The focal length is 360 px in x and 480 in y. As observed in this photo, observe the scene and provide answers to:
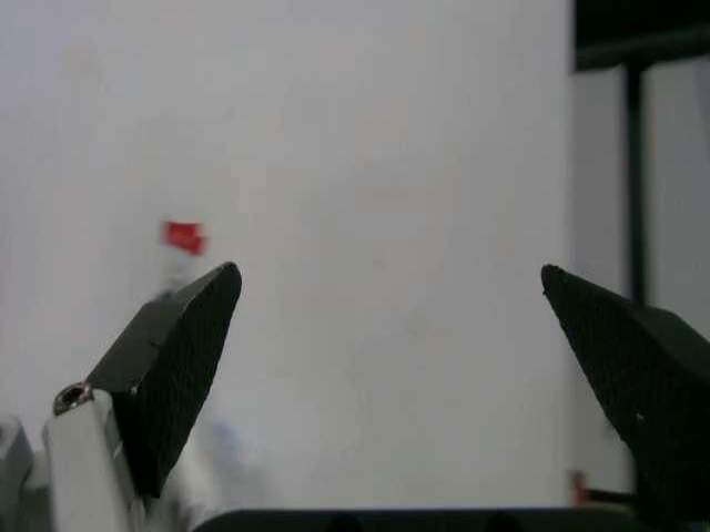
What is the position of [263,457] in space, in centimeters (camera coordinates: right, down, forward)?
(-10.8, 17.1, 43.8)

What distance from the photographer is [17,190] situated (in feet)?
1.56

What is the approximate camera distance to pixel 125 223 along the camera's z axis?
0.47 m

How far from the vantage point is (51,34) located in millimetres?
500

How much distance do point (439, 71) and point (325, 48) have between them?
162 mm

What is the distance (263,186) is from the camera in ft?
1.57

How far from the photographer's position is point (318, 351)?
454mm

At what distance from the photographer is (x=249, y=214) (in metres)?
0.47

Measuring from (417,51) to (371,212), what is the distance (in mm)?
188

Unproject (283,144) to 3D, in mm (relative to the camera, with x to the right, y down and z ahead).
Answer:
(-92, -127, 486)

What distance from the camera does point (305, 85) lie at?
19.52 inches

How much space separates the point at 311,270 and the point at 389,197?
127 mm

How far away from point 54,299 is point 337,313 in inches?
14.48

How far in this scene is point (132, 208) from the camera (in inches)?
18.70

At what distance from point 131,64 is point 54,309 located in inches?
10.54

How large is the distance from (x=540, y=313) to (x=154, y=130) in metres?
0.55

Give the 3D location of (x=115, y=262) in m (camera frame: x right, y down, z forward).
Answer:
(-0.309, -0.008, 0.467)

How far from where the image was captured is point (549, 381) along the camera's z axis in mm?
450
